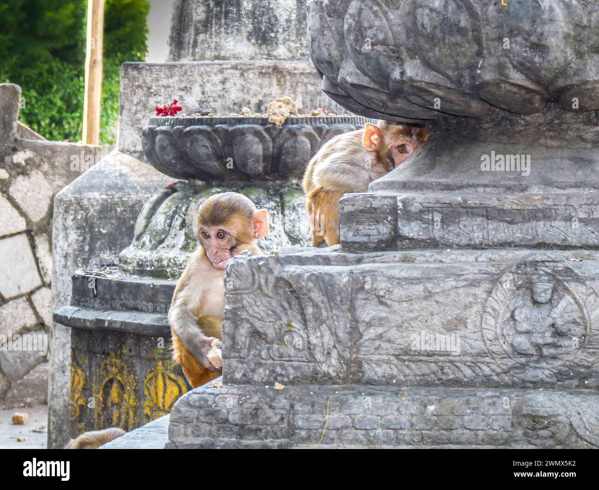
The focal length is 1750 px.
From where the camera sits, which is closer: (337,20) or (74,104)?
(337,20)

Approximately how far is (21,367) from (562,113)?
9.97 metres

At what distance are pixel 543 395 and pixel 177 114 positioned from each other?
6.07 metres

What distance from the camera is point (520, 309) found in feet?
14.3

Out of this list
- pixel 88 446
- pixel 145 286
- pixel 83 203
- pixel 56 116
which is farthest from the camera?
pixel 56 116

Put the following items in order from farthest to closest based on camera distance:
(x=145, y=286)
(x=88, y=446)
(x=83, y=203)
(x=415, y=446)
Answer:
(x=83, y=203) → (x=145, y=286) → (x=88, y=446) → (x=415, y=446)

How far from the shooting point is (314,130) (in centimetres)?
893

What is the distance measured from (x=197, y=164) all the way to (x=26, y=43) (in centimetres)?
2023

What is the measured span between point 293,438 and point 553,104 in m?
1.19

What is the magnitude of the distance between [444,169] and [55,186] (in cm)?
971

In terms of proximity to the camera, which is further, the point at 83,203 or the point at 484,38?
the point at 83,203

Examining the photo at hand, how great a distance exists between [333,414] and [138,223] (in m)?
4.98

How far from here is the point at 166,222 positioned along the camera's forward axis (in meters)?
8.93

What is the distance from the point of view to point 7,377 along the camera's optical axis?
46.4 feet

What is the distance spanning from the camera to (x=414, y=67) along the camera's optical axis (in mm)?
4520

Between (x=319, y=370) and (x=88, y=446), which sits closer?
(x=319, y=370)

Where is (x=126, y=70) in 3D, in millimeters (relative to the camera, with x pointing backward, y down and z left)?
(-10828, -1079, 1065)

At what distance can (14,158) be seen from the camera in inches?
548

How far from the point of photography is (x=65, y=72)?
27.7 meters

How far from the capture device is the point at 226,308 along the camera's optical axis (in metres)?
4.57

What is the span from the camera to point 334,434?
4398 mm

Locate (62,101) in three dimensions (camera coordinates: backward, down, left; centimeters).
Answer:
(-2687, -220, 362)

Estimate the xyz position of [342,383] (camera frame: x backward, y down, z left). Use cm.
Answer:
(-452, 36, -11)
